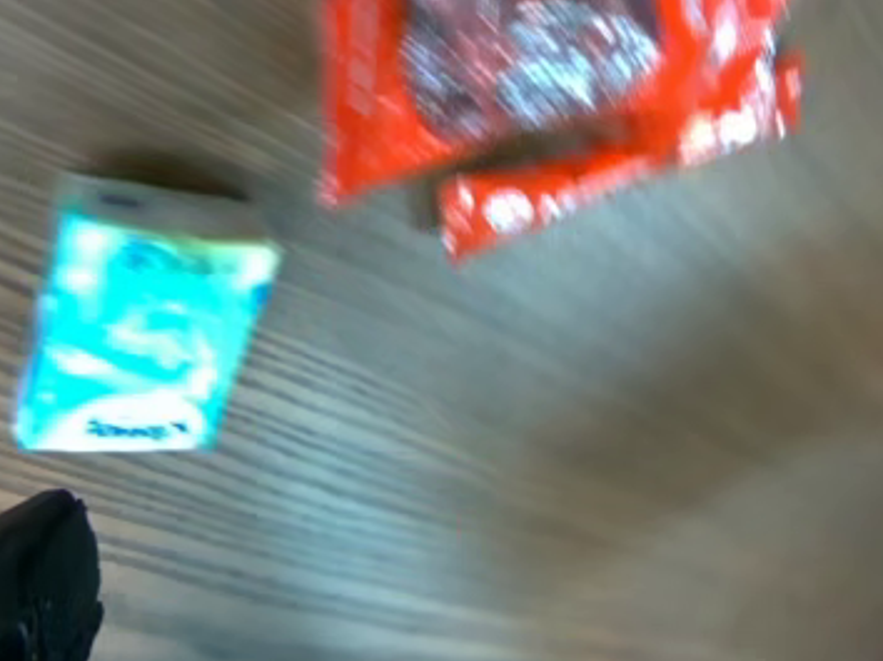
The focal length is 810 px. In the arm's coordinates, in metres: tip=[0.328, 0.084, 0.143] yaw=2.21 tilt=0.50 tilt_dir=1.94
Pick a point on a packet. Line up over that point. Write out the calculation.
Packet: at (165, 255)
Where the gripper would land: (218, 78)
Error right in the image ≈ -0.024 m
Error up in the image ≈ -0.033 m
Image right, in the arm's axes = (cos(yaw), sin(yaw)) = (cos(2.21), sin(2.21)) = (-0.597, 0.803)
Image up, in the arm's axes = (-sin(yaw), cos(yaw)) = (-0.803, -0.597)
Move = error right × image right + error up × image up = -0.024 × (-0.597, 0.803) + (-0.033) × (-0.803, -0.597) = (0.041, 0.000) m
Target = tip + move = (0.328, 0.084) + (0.041, 0.000) = (0.369, 0.084) m
Distance to move = √(0.041² + 0.000²) = 0.041 m
Lined up before the move (within 0.02 m)? 0.041 ≥ 0.02, so no
